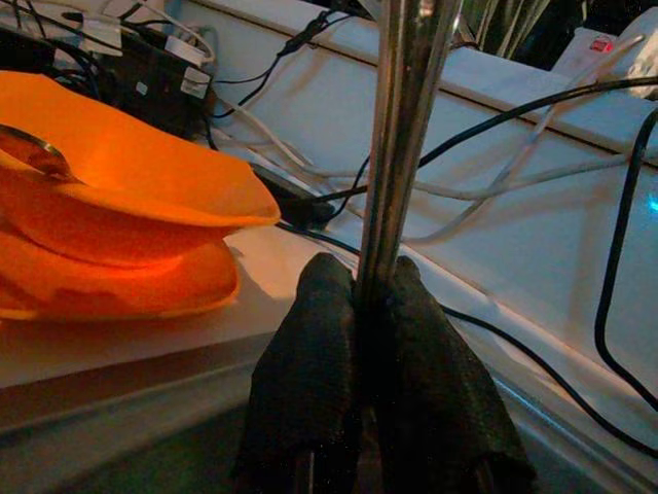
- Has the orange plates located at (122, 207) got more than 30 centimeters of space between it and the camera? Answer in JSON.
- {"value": false}
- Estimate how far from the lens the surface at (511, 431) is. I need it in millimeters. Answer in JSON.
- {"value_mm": 57}
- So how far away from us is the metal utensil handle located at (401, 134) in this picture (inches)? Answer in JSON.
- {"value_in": 2.6}
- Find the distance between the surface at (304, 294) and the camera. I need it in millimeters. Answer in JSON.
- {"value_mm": 77}
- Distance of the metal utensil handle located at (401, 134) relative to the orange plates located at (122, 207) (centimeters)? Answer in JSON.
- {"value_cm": 12.9}
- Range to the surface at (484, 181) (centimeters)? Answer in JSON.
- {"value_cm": 37.9}
